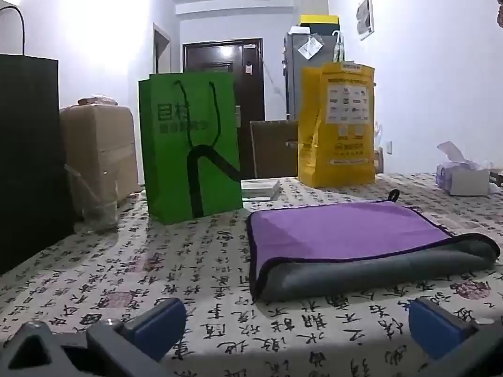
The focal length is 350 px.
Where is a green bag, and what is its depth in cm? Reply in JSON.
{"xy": [190, 142], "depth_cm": 60.2}
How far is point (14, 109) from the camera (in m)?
0.384
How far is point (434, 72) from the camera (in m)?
1.558
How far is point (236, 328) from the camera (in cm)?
29.1
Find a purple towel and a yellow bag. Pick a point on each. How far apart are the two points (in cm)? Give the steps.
Purple towel: at (347, 236), depth ≈ 50.8 cm
Yellow bag: at (335, 125), depth ≈ 82.1 cm
Difference across the image ≈ 24.6 cm
Depth difference = 82.1 − 50.8 = 31.3 cm
Total distance = √(difference across the image² + depth difference²) = √(24.6² + 31.3²) = 39.8 cm
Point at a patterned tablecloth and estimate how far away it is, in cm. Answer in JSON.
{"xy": [188, 259], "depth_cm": 44.5}
